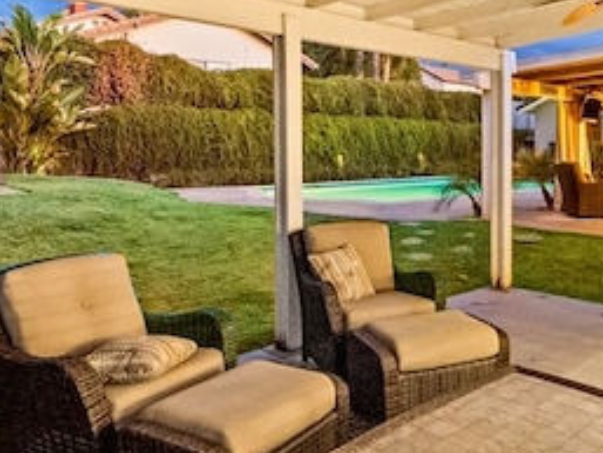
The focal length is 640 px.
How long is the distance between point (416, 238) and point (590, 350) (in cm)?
552

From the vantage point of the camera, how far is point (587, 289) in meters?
6.62

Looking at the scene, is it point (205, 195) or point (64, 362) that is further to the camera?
point (205, 195)

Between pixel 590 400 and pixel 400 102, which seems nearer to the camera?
pixel 590 400

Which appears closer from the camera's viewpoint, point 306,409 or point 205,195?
point 306,409

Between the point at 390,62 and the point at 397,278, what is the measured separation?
12.0m

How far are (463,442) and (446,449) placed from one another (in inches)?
3.2

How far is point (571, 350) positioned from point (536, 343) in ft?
1.06

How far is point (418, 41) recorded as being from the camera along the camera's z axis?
249 inches

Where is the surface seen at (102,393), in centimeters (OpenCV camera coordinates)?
(-80, 71, 294)

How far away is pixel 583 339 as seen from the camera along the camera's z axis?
16.4ft

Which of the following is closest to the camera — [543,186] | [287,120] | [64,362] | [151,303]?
[64,362]

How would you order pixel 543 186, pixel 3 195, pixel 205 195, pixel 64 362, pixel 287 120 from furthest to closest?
pixel 543 186, pixel 205 195, pixel 3 195, pixel 287 120, pixel 64 362

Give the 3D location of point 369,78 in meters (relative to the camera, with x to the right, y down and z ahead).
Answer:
(1.78, -3.57, 15.41)

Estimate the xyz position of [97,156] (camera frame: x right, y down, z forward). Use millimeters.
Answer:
(-2640, -956, 9490)

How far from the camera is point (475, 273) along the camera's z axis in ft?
25.8

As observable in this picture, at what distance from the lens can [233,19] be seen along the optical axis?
4983 mm

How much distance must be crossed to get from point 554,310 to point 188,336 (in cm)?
384

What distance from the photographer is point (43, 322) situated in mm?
3340

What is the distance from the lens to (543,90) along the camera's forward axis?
40.1 feet

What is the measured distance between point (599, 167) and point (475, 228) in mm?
4801

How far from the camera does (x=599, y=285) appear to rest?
22.2ft

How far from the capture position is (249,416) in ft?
8.72
